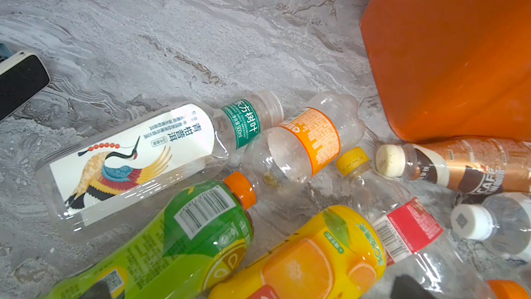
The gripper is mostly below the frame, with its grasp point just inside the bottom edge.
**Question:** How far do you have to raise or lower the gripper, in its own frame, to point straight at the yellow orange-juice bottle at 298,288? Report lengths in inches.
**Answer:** Move the gripper 3.2 inches down.

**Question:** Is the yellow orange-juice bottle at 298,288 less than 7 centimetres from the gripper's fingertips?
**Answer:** no

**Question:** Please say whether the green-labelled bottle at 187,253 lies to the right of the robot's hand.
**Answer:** no

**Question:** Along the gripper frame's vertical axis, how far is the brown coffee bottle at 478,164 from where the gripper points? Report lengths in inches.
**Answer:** Move the gripper 2.6 inches down.

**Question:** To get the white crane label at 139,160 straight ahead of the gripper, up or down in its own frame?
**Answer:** The gripper should go down.

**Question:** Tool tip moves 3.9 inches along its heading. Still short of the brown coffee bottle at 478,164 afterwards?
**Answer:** yes

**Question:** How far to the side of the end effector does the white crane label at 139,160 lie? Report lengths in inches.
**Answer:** I'd say 3.2 inches left.

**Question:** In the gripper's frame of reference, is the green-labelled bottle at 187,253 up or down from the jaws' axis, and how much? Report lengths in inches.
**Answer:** Move the gripper 2.3 inches down.

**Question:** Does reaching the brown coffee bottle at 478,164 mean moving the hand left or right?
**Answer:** Hmm, right.

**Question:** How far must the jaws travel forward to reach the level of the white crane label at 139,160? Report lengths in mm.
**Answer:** 118 millimetres or so.

